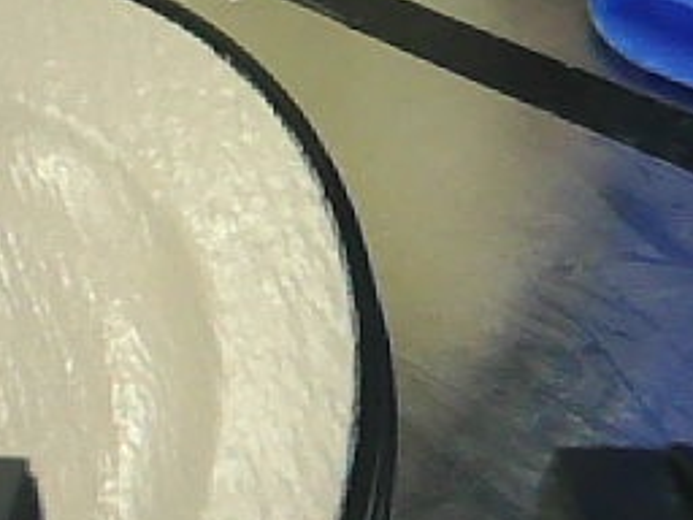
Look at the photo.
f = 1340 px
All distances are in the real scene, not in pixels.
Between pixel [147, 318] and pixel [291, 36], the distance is 4.1 inches.
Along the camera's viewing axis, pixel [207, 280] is 10.2 inches out.
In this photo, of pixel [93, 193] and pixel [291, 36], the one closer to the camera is pixel [93, 193].
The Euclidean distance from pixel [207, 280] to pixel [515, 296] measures 2.8 inches.
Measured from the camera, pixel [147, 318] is 10.5 inches away.
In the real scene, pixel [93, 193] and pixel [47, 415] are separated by 1.9 inches, point to point.
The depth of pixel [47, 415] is 10.3 inches.
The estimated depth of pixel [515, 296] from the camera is 11.5 inches.
